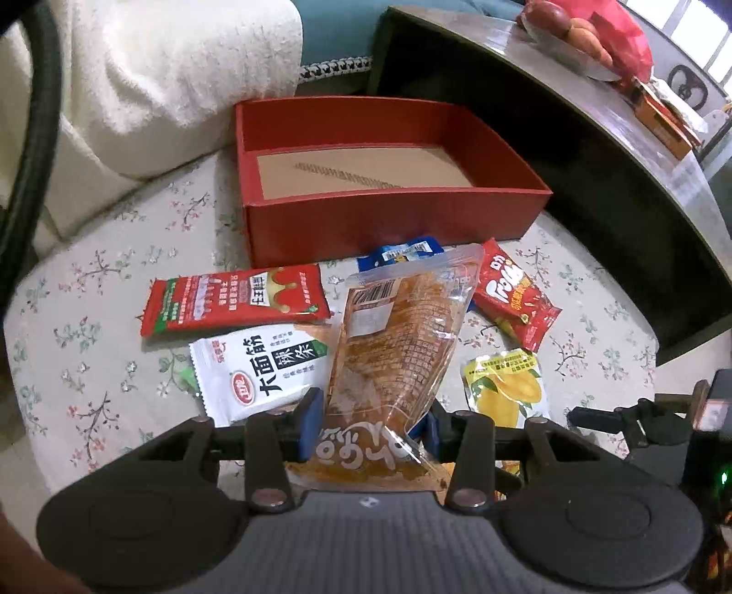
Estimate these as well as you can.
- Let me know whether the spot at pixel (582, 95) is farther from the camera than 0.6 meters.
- no
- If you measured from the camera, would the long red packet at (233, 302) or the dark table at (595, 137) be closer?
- the long red packet
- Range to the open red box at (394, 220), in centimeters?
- 26.2 centimeters
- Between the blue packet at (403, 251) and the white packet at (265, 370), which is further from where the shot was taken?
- the blue packet
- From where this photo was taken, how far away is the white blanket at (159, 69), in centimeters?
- 18.6 centimeters
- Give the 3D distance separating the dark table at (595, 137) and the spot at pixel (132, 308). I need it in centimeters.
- 48.2 centimeters
